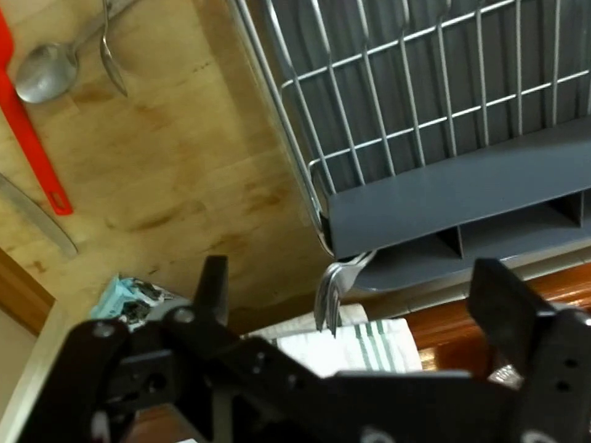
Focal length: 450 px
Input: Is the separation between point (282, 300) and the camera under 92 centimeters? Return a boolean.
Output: true
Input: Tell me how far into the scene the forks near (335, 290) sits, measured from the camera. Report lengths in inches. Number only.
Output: 14.7
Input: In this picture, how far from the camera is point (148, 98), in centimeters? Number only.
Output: 43.9
